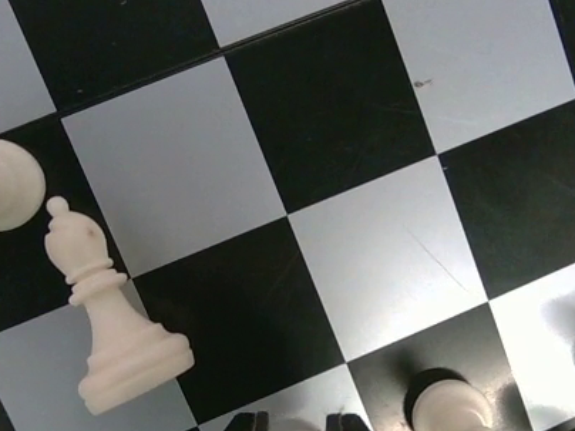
### Check whether the distance from the camera to pixel <463, 177> is below 10 inches.
Yes.

### Report the depth value at pixel <9, 232>. In inches, please.
About 4.0 inches.

### Taking depth into account, what's the distance between pixel <9, 232> and pixel <510, 418>, in inches?
About 4.2 inches.

### What's the camera depth reading for pixel <558, 309>, in inches?
About 4.5 inches.

### What distance separates pixel <37, 383> from the camera, in inches?
About 4.1 inches.

### Please compute the straight-line distance between pixel <345, 390> and pixel <115, 248>. In inches, please.
About 2.1 inches.

### From this vantage point, how far off is pixel <115, 248>, in inches?
About 4.1 inches.

